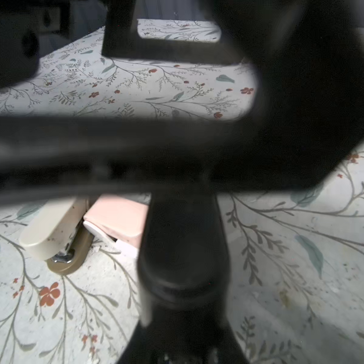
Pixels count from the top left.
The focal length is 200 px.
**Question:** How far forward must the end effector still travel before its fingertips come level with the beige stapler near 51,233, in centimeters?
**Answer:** 4.0

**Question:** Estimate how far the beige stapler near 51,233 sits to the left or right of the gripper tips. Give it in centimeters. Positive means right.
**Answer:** -8.2

